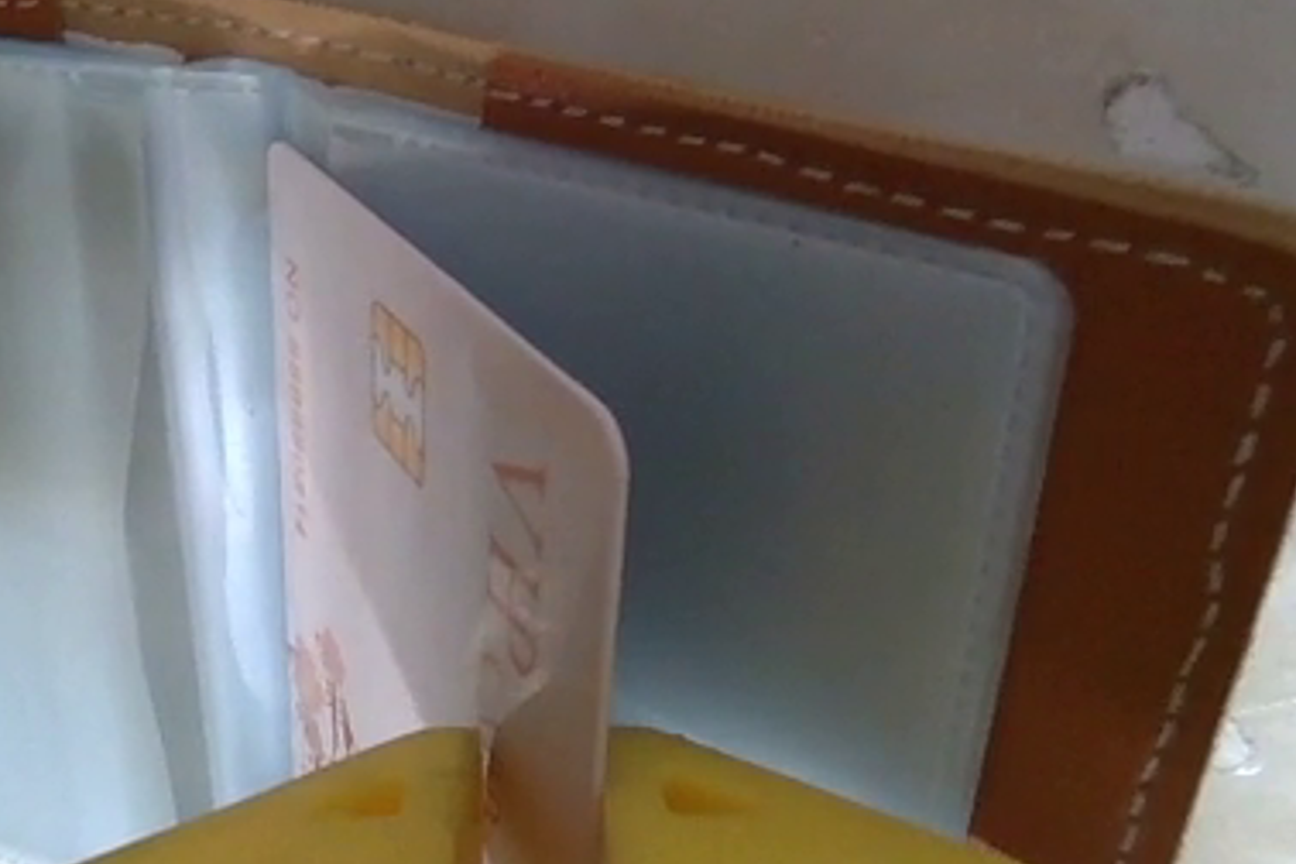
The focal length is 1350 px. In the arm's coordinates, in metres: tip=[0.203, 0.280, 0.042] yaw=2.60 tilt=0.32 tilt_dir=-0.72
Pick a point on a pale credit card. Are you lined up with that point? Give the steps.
Pale credit card: at (461, 440)
Where the gripper would land: (537, 791)
Error right in the picture ≈ -0.007 m
Error up in the picture ≈ 0.023 m
Picture right, in the arm's axes = (cos(yaw), sin(yaw)) = (cos(2.60), sin(2.60)) = (-0.857, 0.516)
Picture up, in the arm's axes = (-sin(yaw), cos(yaw)) = (-0.516, -0.857)
Move = error right × picture right + error up × picture up = -0.007 × (-0.857, 0.516) + 0.023 × (-0.516, -0.857) = (-0.006, -0.023) m
New position = tip + move = (0.203, 0.280) + (-0.006, -0.023) = (0.197, 0.257) m
Length of the move = √((-0.006)² + (-0.023)²) = 0.024 m
Lined up (within 0.02 m)? 0.024 ≥ 0.02, so no
